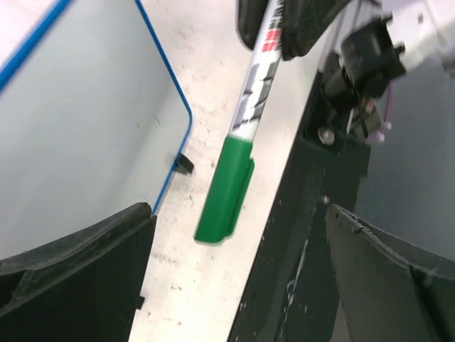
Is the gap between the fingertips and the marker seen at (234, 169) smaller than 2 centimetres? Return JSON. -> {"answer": false}
